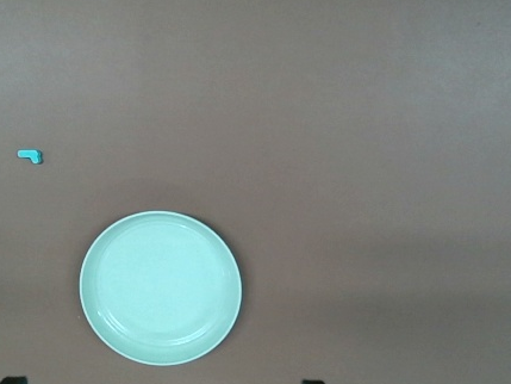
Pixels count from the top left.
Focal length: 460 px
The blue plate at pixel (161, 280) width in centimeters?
19.7 cm
